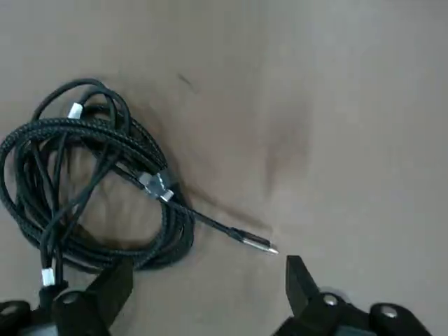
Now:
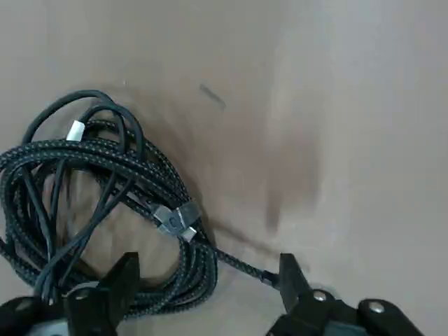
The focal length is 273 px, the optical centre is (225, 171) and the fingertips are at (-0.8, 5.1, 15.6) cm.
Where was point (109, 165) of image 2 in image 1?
[101, 137]
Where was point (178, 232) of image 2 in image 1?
[158, 194]
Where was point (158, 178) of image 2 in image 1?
[142, 149]
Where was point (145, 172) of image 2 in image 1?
[131, 144]
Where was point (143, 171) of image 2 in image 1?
[130, 143]
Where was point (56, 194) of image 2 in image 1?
[59, 163]
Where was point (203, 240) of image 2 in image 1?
[181, 201]
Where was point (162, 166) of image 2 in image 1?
[145, 141]
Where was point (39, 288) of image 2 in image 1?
[43, 247]
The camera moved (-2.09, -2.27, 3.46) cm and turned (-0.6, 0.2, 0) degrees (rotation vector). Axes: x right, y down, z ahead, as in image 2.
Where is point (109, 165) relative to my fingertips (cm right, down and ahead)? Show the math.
In image 1: (101, 137)
Lens distortion: small
With the camera's turn undone = (101, 137) rotated by (0.6, -0.2, 0) degrees = (100, 134)
Shift in y = 134 - 165 = -31 px
Pixels from centre = 134 - 171 = -37 px
Depth = (focal length × move down - pixels from centre × move ahead) / shift = (273 × (-2.27) - (-37) × 3.46) / (-31) = (-619.71 - (-128.02)) / (-31) = -491.69 / (-31) = 15.9 cm
Right of the camera = (x - centre x) × depth / focal length = (109 - 225) × 15.9 / 273 = -6.8 cm
Down from the camera = (y - centre y) × depth / focal length = (165 - 171) × 15.9 / 273 = -0.3 cm
From the fingertips = (right, down, depth) - fingertips = (-6.8, -0.3, 15.9) - (-0.8, 5.1, 15.6) = (-6.0, -5.4, 0.3) cm
Between the fingers? no
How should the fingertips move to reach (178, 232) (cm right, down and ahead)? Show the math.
In image 1: (158, 194)
Lens distortion: small
With the camera's turn undone = (158, 194) rotated by (0.6, -0.2, 0) degrees = (157, 191)
Shift in y = 191 - 232 = -41 px
Pixels from centre = 191 - 171 = 20 px
Depth = (focal length × move down - pixels from centre × move ahead) / shift = (273 × (-2.27) - 20 × 3.46) / (-41) = (-619.71 - 69.2) / (-41) = -688.91 / (-41) = 16.8 cm
Right of the camera = (x - centre x) × depth / focal length = (178 - 225) × 16.8 / 273 = -2.9 cm
Down from the camera = (y - centre y) × depth / focal length = (232 - 171) × 16.8 / 273 = 3.8 cm
From the fingertips = (right, down, depth) - fingertips = (-2.9, 3.8, 16.8) - (-0.8, 5.1, 15.6) = (-2.1, -1.3, 1.2) cm
Between the fingers? maybe
